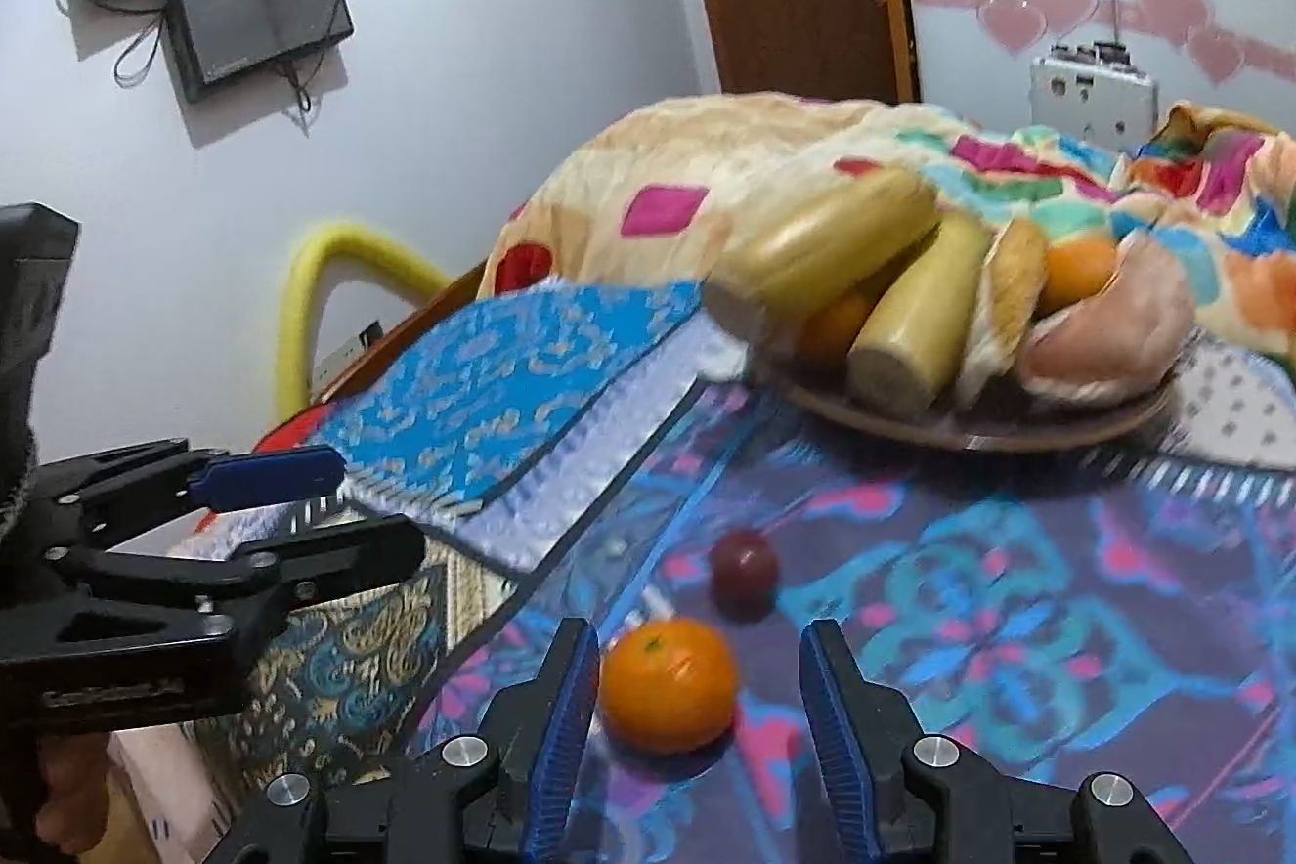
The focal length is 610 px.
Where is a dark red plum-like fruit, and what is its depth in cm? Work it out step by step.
Location: (743, 573)
Endpoints: (744, 528), (744, 623)
Apparent size = 623 - 528 = 95 px
Actual size ≈ 2.7 cm
Distance = focal length × actual size / apparent size = 610 × 2.7 / 95 = 17.3 cm
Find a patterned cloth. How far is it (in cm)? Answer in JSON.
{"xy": [1053, 626], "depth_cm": 14.3}
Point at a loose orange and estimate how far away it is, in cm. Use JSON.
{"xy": [669, 683], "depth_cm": 12.6}
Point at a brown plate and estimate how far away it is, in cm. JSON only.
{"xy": [1053, 429], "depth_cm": 18.1}
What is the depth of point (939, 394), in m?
0.199
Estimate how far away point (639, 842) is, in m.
0.119
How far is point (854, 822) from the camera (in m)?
0.072
